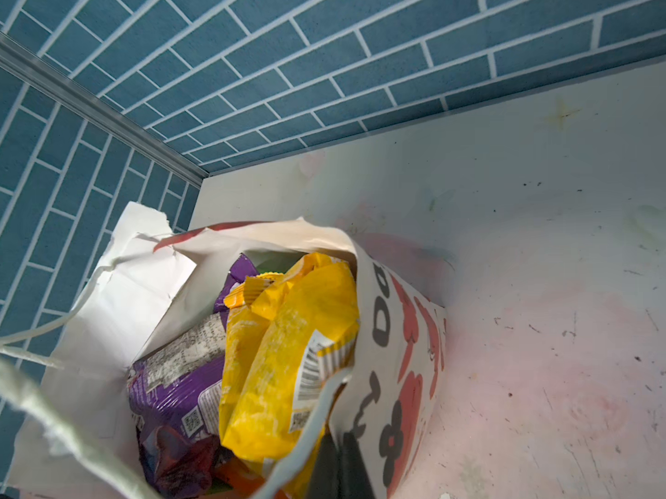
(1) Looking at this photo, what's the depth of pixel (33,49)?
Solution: about 49.8 centimetres
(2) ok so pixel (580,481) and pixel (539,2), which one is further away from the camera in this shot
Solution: pixel (539,2)
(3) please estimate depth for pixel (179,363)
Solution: about 19.6 centimetres
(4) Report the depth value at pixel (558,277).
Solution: about 28.1 centimetres
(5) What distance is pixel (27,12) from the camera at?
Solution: about 44.2 centimetres
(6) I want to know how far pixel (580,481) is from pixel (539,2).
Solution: about 38.5 centimetres
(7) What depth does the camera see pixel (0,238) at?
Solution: about 48.3 centimetres
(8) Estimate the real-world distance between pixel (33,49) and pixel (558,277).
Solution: about 75.8 centimetres
